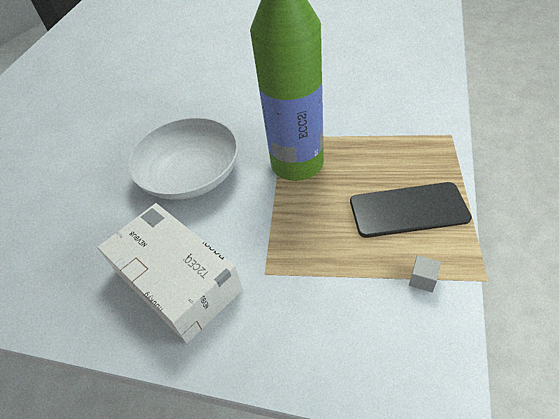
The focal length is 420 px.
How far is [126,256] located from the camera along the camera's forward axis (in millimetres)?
537

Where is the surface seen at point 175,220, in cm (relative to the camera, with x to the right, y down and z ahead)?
(-14.0, 1.5, 56.7)

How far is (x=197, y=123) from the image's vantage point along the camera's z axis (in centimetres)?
73.1

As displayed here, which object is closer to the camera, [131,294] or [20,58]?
[131,294]

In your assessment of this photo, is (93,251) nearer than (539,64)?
Yes

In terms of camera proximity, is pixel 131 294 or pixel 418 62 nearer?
pixel 131 294

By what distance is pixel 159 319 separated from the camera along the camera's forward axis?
0.543 meters

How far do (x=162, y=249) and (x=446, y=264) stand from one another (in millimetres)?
369

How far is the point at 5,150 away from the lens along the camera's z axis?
796 mm

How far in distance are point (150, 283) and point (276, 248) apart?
0.177 meters

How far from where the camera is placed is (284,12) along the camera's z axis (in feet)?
1.581

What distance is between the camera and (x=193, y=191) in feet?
2.033

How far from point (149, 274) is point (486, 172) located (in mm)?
1299

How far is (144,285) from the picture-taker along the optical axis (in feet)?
1.664

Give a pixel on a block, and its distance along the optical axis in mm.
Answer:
(425, 274), 514 mm

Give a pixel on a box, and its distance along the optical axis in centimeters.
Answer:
(172, 270), 51.7 centimeters

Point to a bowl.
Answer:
[184, 158]

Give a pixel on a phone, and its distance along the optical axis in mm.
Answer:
[409, 209], 605 mm

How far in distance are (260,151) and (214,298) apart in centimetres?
30.2

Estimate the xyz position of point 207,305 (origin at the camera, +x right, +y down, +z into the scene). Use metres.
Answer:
(-0.087, 0.116, 0.509)

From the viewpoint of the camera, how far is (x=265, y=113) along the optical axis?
1.967ft
